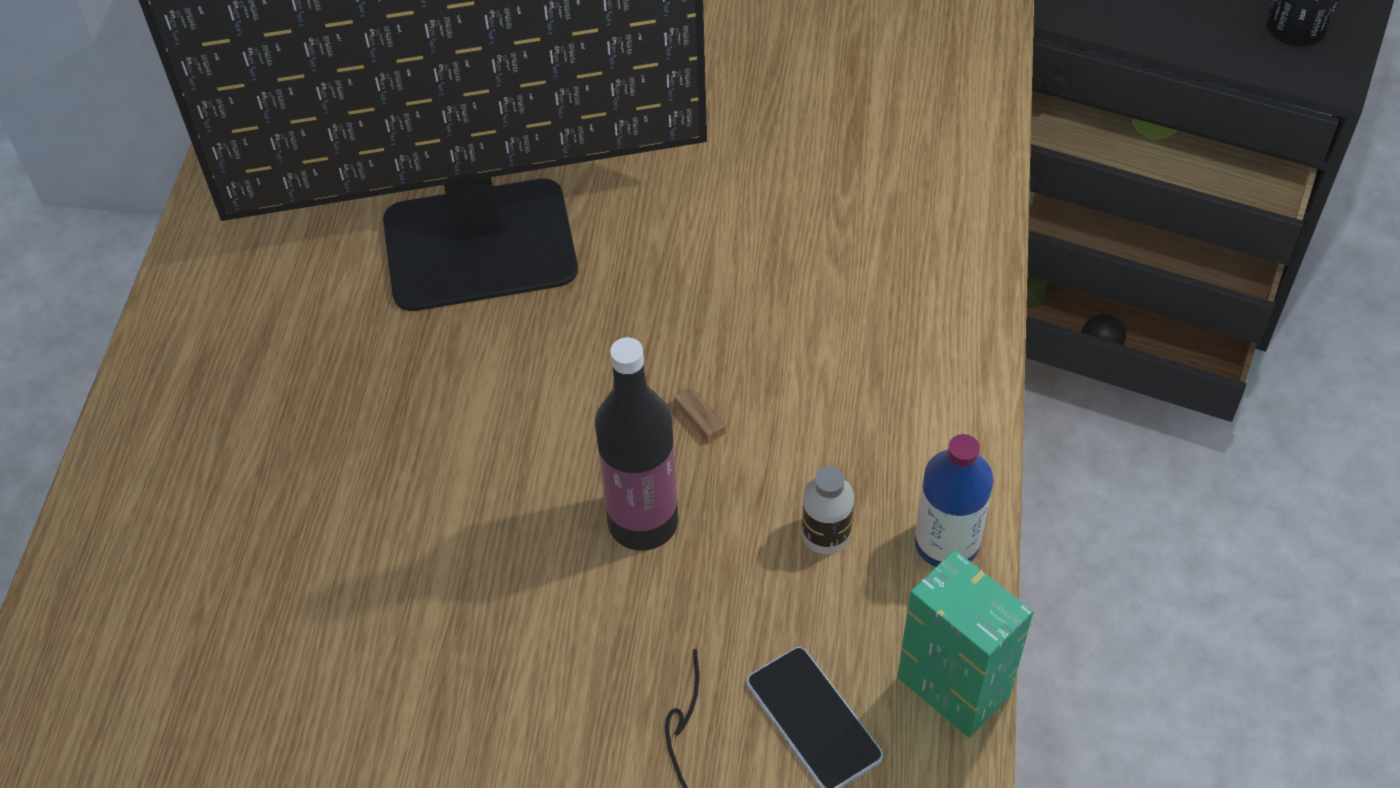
Query: I'd like to know the distance between the phone seen at x=814, y=719 and the monitor seen at x=431, y=117. Roughly is fine.
Result: distance from the phone seen at x=814, y=719 to the monitor seen at x=431, y=117 is roughly 77 cm
Query: Identify whichever of the monitor seen at x=431, y=117 and the box seen at x=962, y=642 lies farther from the camera.
Result: Between the monitor seen at x=431, y=117 and the box seen at x=962, y=642, the greater distance from the camera belongs to the monitor.
Query: Depth reading at the phone seen at x=814, y=719? Roughly is fine.
Result: The z-distance from the camera to the phone seen at x=814, y=719 is 171 cm.
Query: Compare the surface at x=553, y=170 with the bottle seen at x=827, y=511: which one is closer to the camera?
Result: When the surface at x=553, y=170 and the bottle seen at x=827, y=511 are compared by distance to the camera, the closer is the bottle seen at x=827, y=511.
Query: Can you tell if the surface at x=531, y=275 is more than 490 cm away from the camera? Yes or no?
Result: no
